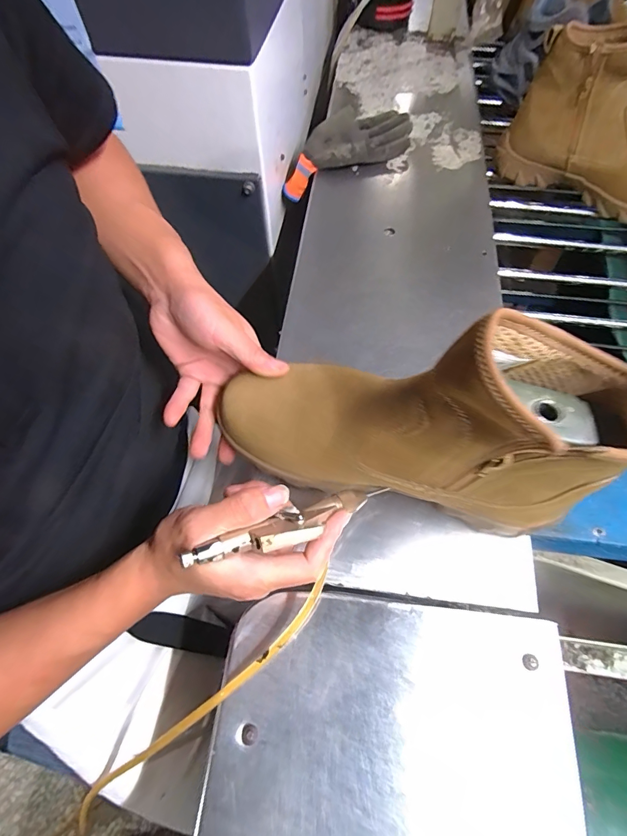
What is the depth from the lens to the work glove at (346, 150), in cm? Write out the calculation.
Opposite edges: (283, 188), (412, 130)
Actual size parallel to the image plane ≈ 21.4 cm
Size in pixels = √((412 - 283)² + (188 - 130)²) = 141 px
Focal length ≈ 400 px
Distance from the camera = focal length · actual size / size in pixels = 400 · 21.4 / 141 = 60.7 cm
